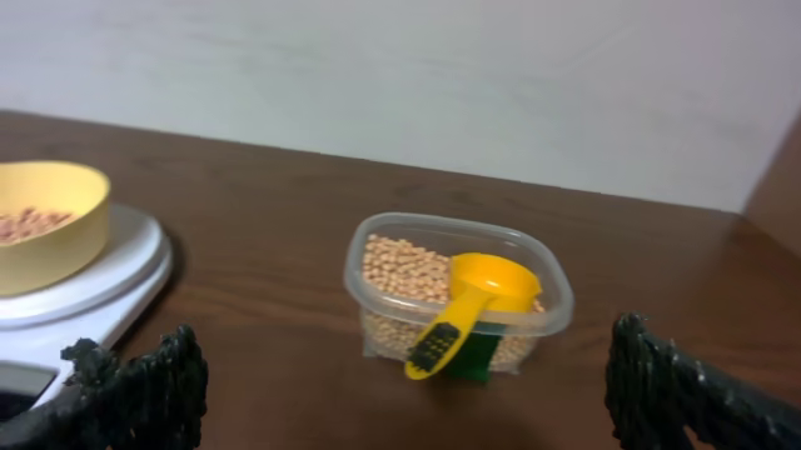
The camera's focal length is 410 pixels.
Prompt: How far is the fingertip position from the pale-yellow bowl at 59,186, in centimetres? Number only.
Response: 35.6

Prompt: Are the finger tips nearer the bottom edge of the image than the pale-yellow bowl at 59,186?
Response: yes

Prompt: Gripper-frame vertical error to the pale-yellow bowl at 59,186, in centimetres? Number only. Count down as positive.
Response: 3.6

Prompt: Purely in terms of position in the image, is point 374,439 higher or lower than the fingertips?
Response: lower

